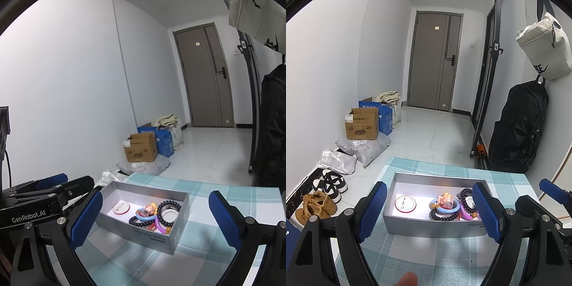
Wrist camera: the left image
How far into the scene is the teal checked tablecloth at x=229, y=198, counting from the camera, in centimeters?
About 23.2 cm from the camera.
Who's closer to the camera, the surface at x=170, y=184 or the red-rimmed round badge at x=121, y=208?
That's the red-rimmed round badge at x=121, y=208.
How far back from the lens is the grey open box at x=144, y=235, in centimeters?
Around 16.4 cm.
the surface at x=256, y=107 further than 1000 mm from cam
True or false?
False
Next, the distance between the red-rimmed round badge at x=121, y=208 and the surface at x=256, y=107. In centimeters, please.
It comes to 94.2 cm.
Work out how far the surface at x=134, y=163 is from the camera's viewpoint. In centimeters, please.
I'd say 121.2 cm.
